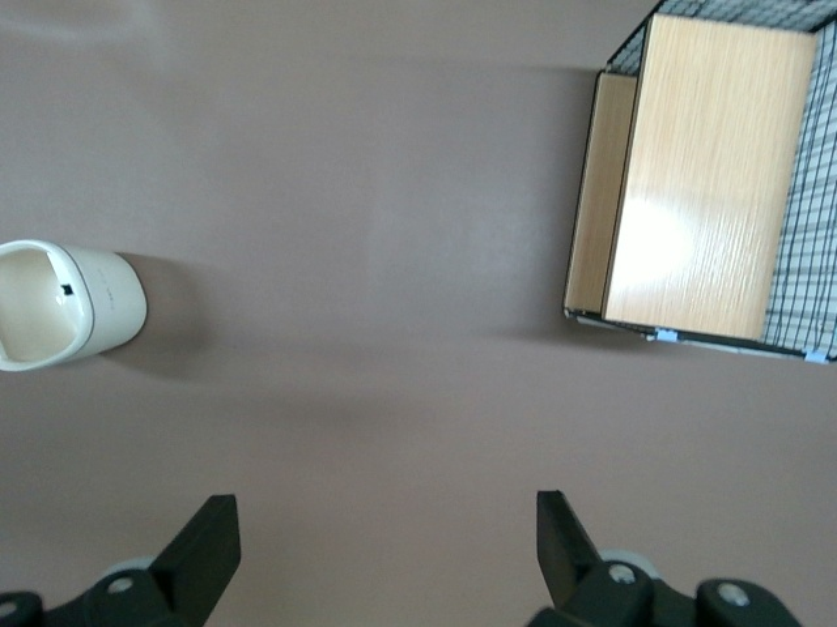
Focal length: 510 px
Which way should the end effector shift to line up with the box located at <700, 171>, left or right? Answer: right
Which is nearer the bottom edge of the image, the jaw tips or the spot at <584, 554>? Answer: the spot at <584, 554>
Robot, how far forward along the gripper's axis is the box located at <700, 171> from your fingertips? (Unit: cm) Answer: approx. 33.2 centimetres
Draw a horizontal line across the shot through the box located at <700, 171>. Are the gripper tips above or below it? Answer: below
